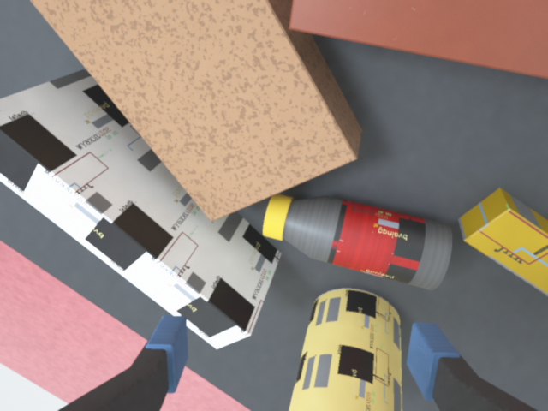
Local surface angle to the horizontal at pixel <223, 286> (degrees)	90°
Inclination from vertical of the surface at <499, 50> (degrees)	90°
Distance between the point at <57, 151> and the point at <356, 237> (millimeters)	176 millimetres
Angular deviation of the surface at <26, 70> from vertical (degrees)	90°
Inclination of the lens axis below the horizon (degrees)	51°
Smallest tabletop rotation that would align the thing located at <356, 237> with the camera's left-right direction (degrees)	6°
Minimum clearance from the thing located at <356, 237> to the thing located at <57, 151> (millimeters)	25 millimetres
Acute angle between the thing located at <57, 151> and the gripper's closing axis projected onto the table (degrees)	43°
